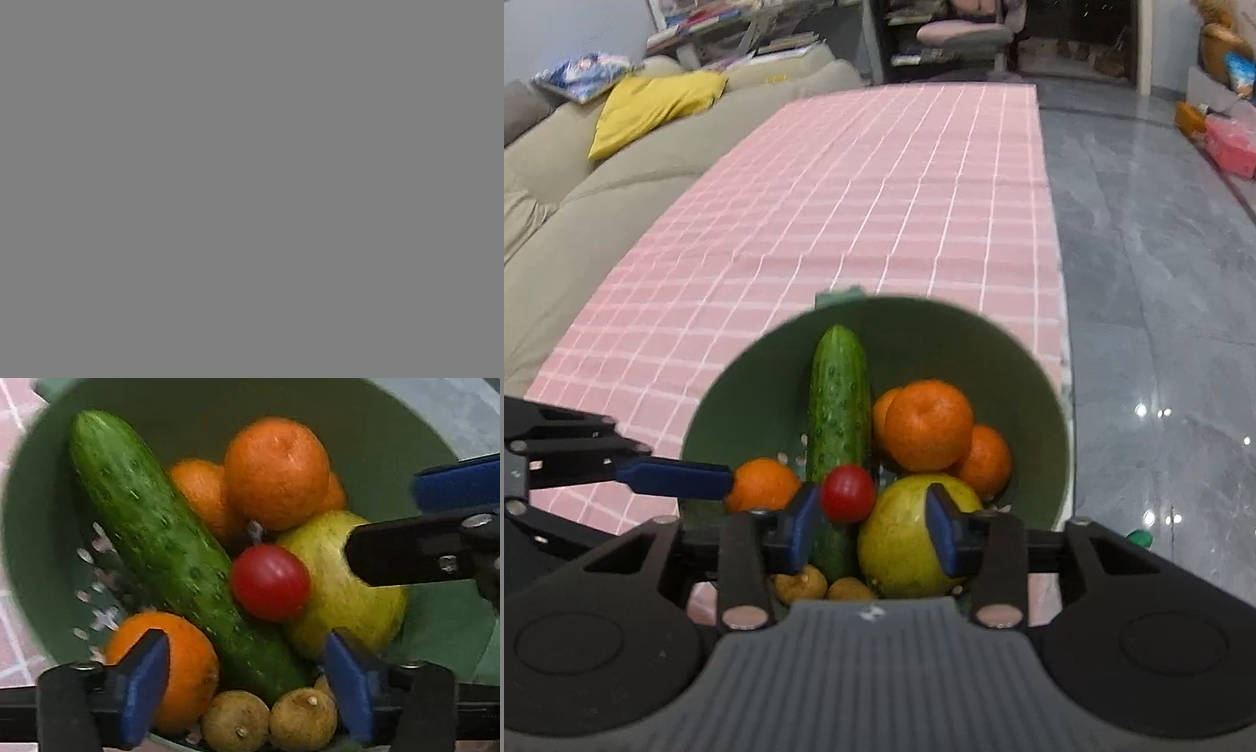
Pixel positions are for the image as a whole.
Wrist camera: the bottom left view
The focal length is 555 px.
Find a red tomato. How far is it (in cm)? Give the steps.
Location: (271, 581)
Opposite edges: (231, 572), (310, 595)
Size in the image = sqrt((310 - 231)^2 + (595 - 572)^2) = 82 px
Real size: about 3.1 cm
Distance from the camera = focal length * real size / size in the image = 555 * 3.1 / 82 = 21.0 cm
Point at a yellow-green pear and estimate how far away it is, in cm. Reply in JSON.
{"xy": [346, 600], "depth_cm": 21.3}
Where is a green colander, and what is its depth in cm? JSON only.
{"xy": [319, 384], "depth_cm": 26.8}
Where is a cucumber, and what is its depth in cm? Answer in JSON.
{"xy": [161, 533], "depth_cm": 21.5}
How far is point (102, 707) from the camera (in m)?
0.098
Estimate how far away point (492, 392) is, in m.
1.128
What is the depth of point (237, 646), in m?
0.210
